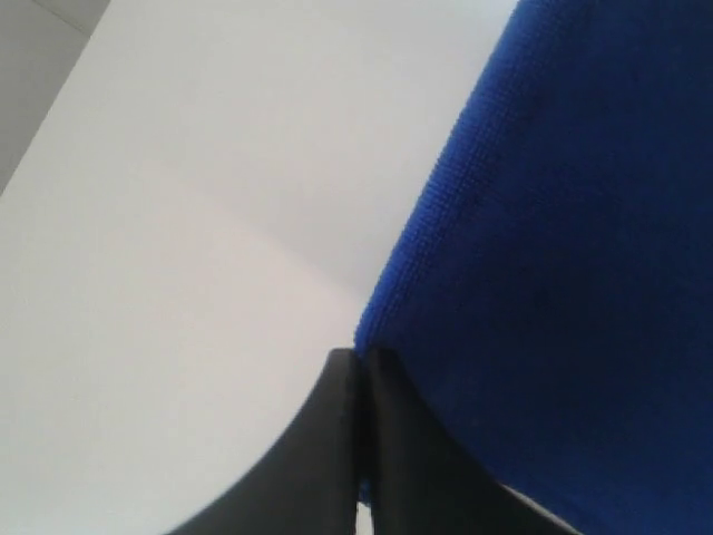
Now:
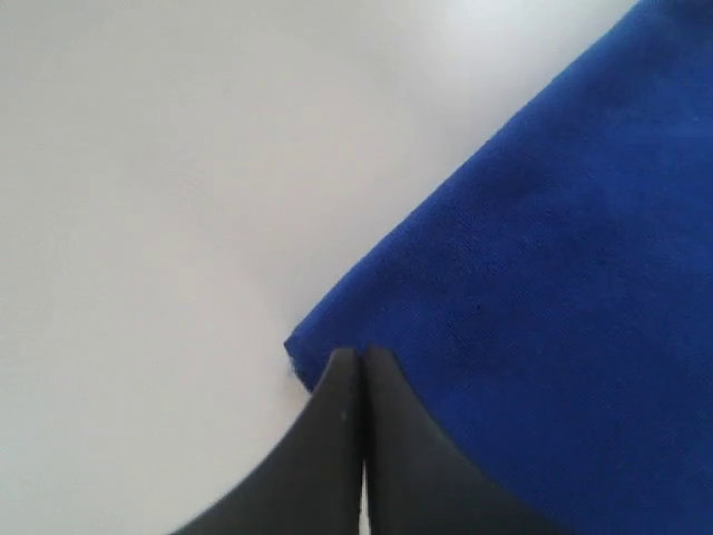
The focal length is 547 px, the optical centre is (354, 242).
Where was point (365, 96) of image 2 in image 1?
[357, 83]
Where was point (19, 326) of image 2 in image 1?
[133, 378]
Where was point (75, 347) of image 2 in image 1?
[176, 385]
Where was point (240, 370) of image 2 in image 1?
[307, 370]
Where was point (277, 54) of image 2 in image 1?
[275, 78]
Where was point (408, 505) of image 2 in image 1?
on the gripper
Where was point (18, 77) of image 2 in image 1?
[93, 178]
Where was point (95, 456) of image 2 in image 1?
[209, 476]
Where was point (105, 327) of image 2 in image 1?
[194, 361]
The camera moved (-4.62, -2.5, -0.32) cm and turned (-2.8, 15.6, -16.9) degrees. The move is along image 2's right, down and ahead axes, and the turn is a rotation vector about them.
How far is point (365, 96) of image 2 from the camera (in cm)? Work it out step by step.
Same point in image 1: (357, 83)
Lens distortion: small
Corrected for the turn = (357, 83) rotated by (2.8, -15.6, 16.9) degrees = (259, 35)
Parallax in x = 259 - 365 = -106 px
Pixels from centre = 259 - 354 = -95 px
Depth = (focal length * move right - pixels from centre * move ahead) / parallax = (547 * (-4.62) - (-95) * (-0.32)) / (-106) = (-2527.14 - 30.4) / (-106) = -2557.54 / (-106) = 24.1 cm
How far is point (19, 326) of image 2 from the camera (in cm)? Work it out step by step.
Same point in image 1: (133, 378)
Lens distortion: small
Corrected for the turn = (133, 378) rotated by (2.8, -15.6, 16.9) degrees = (-96, 266)
Parallax in x = -96 - 19 = -115 px
Pixels from centre = -96 - 354 = -450 px
Depth = (focal length * move right - pixels from centre * move ahead) / parallax = (547 * (-4.62) - (-450) * (-0.32)) / (-115) = (-2527.14 - 144) / (-115) = -2671.14 / (-115) = 23.2 cm
